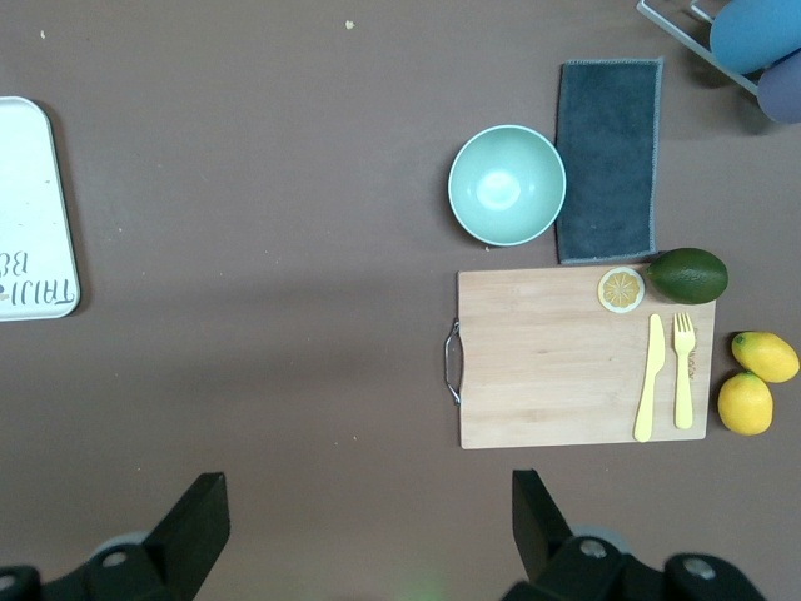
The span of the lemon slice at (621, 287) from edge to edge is 5.7 centimetres.
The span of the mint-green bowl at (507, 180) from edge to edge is 13.1 centimetres.
